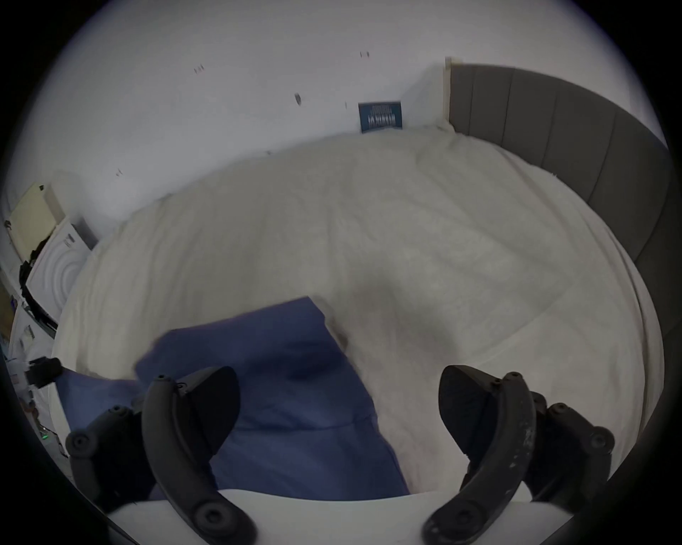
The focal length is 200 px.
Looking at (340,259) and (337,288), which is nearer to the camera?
(337,288)

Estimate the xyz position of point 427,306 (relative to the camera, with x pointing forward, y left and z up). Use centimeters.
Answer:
(17.1, -7.8, -3.0)

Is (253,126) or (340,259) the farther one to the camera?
(253,126)

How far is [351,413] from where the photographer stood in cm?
12.6

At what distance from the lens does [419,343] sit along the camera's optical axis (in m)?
0.153

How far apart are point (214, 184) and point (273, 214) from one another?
39.1 cm

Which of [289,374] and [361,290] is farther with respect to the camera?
[361,290]

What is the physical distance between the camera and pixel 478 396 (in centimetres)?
5.5

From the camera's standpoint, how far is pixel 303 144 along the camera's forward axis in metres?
0.627

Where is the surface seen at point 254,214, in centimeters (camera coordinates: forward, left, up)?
(32.1, 15.2, 10.3)

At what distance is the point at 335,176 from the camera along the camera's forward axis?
1.193ft

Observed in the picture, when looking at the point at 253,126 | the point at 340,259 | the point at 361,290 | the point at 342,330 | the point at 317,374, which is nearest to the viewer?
the point at 317,374

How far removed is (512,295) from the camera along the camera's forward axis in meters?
0.156

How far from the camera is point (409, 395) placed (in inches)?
5.10

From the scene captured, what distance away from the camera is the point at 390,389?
0.135 m

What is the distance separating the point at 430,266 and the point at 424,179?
201 millimetres

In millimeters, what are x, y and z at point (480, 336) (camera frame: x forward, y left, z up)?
(143, -121, -55)

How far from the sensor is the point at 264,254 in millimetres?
249

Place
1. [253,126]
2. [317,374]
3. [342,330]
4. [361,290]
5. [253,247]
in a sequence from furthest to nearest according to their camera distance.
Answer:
[253,126], [253,247], [361,290], [342,330], [317,374]

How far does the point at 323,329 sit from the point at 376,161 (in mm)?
372

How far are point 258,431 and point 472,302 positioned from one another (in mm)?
218

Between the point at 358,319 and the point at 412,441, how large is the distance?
112 millimetres

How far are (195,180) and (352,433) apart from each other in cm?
103.0
